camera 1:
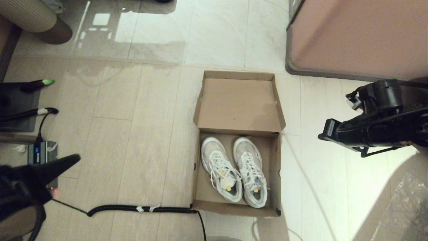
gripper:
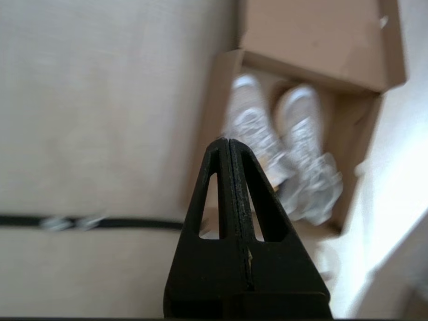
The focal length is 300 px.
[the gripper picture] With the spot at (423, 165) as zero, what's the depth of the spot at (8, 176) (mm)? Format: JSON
{"estimate_mm": -370}
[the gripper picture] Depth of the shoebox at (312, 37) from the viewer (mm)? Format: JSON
{"estimate_mm": 568}
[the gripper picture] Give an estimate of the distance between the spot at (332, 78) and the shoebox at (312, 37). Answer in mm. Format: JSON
{"estimate_mm": 88}
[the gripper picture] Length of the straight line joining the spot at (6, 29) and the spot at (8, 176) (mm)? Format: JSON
{"estimate_mm": 247}
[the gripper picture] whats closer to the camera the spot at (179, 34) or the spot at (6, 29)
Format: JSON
{"estimate": "spot at (6, 29)"}
